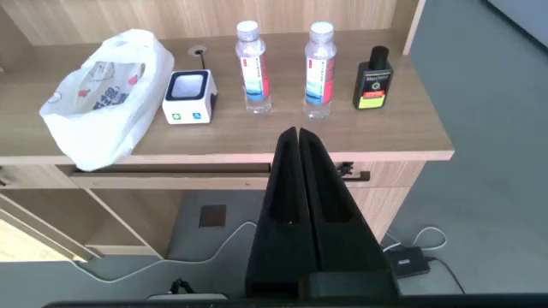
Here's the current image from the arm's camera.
Estimate how far from the lens the point at (169,65) is. I need it in cm. Answer in a sentence.
=> The depth is 68.2 centimeters.
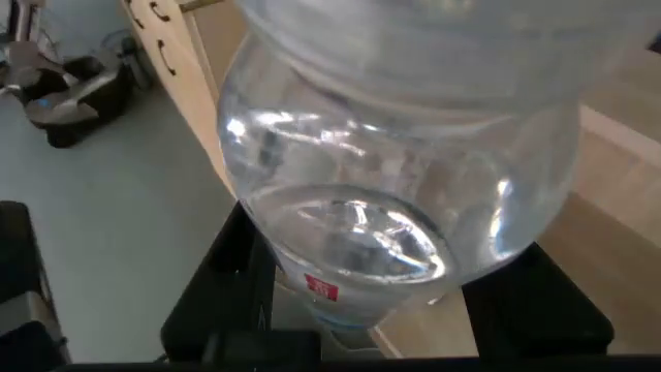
Estimate how far from the lens the point at (227,50) is. I need it in cm. Answer in a sentence.
=> The depth is 77.2 centimeters.
